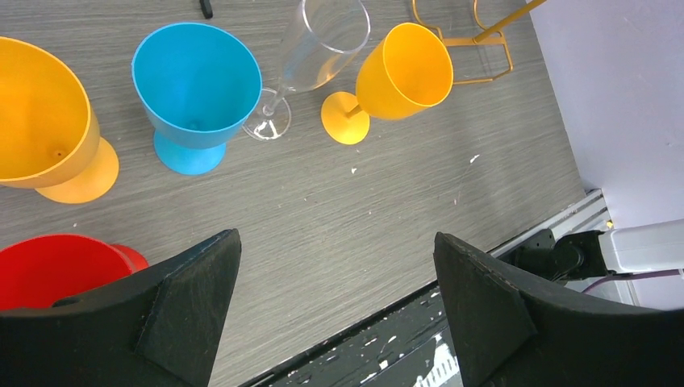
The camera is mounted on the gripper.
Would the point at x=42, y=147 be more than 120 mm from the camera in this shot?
Yes.
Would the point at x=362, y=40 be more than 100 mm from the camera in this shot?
Yes.
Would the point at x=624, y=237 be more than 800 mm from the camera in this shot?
No.
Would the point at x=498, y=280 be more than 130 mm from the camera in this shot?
No.
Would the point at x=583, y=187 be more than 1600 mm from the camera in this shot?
No.
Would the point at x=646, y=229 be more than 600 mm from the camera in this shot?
No.
